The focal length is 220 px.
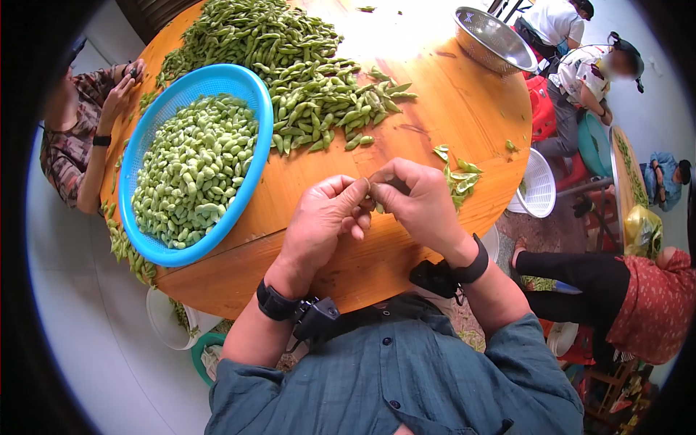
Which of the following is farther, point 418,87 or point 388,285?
point 418,87

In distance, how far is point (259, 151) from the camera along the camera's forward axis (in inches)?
8.22

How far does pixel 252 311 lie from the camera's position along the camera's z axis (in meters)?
0.221

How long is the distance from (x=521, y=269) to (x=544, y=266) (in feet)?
0.486

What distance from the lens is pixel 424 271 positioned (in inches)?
10.39

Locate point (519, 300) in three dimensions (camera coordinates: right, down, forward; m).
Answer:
(0.216, 0.117, 0.241)

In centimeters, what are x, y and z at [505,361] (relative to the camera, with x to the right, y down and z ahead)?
(16.1, 16.6, 17.7)

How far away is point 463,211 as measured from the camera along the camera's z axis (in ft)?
1.056

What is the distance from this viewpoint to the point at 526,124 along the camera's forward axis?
0.373 meters

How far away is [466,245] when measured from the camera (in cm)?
22.9

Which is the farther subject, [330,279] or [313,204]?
[330,279]

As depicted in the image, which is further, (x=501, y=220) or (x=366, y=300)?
(x=501, y=220)

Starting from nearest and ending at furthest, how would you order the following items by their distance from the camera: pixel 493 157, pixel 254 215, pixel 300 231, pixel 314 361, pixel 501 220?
pixel 300 231 → pixel 314 361 → pixel 254 215 → pixel 493 157 → pixel 501 220

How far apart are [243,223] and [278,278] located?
0.118 metres

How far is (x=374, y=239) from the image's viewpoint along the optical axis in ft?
0.998

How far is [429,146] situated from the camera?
1.078 feet

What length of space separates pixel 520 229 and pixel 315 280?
140.0 centimetres

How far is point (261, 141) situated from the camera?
210 millimetres

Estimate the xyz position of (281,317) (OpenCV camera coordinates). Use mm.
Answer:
(-93, 111, 219)

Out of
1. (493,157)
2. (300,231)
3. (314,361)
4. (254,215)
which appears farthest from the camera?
(493,157)

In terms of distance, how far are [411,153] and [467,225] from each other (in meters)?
0.139

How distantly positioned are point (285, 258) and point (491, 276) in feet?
0.788

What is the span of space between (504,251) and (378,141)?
1.207m
